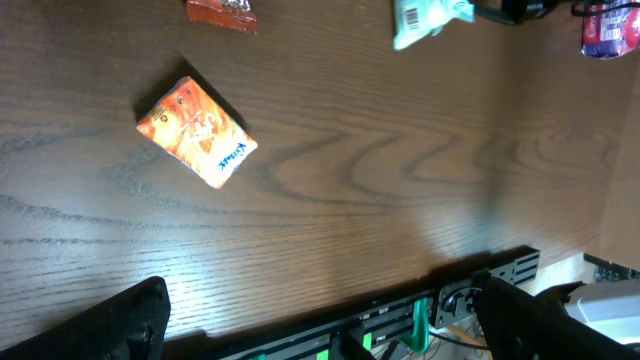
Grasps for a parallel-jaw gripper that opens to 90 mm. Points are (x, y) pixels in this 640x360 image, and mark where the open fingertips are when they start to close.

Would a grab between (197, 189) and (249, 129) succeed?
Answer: Yes

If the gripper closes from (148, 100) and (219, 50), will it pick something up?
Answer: No

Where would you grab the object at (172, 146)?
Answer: [[166, 167], [226, 101]]

